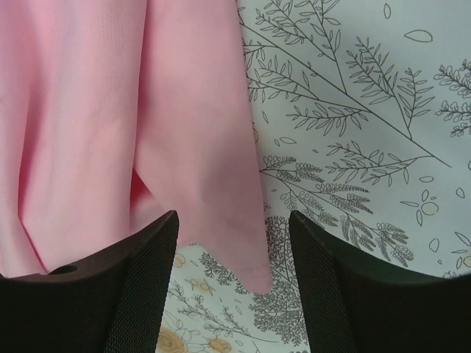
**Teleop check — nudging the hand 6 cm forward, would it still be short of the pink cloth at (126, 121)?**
No

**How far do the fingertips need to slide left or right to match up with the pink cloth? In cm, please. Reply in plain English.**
Roughly 6.0 cm to the left for the pink cloth.

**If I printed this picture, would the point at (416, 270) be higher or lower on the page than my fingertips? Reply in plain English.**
In the picture, the point at (416, 270) appears lower than the fingertips.

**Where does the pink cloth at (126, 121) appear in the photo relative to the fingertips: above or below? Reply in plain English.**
The pink cloth at (126, 121) appears above the fingertips in the photo.

